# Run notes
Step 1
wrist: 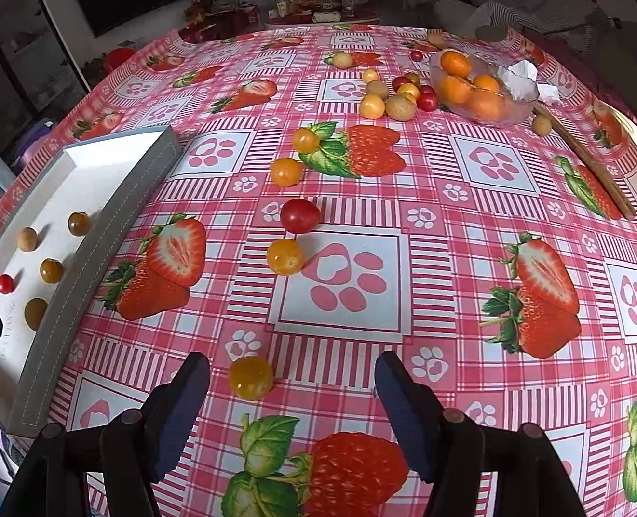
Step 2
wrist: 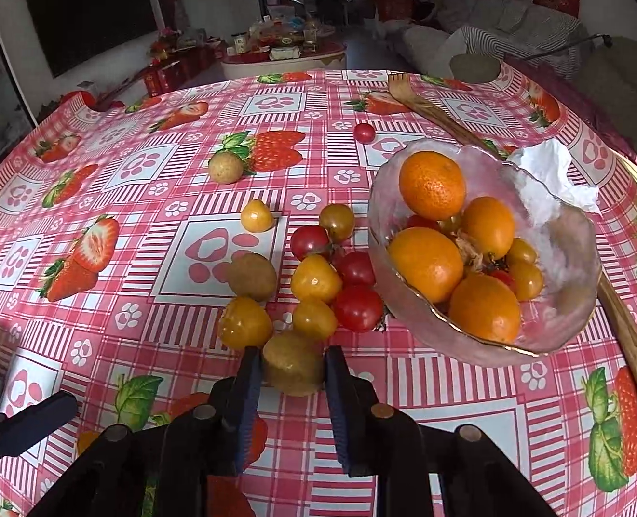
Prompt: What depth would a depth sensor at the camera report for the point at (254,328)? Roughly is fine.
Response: approx. 0.12 m

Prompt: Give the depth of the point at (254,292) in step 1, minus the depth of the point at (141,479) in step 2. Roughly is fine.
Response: 0.11 m

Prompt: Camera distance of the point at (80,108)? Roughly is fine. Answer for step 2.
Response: approx. 0.38 m

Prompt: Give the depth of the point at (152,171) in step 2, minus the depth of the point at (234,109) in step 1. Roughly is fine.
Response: -0.05 m

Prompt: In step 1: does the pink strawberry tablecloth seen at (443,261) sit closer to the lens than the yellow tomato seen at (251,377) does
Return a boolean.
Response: false

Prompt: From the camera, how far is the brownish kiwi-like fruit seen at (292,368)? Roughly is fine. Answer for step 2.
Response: approx. 0.11 m

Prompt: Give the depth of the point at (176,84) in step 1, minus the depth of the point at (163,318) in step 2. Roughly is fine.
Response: 0.25 m

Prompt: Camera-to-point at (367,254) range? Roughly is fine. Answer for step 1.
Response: approx. 0.17 m

